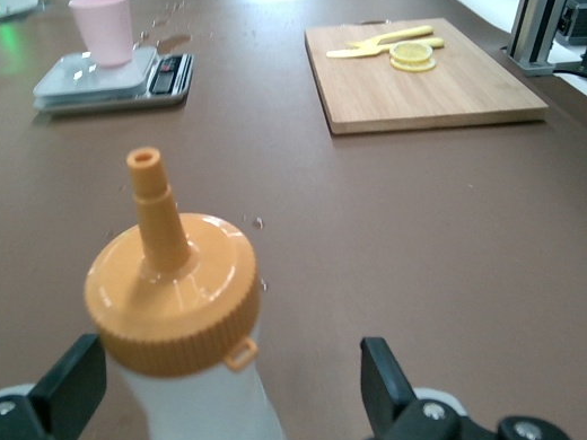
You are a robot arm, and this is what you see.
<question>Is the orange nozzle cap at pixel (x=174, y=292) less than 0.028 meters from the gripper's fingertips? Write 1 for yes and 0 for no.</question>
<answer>0</answer>
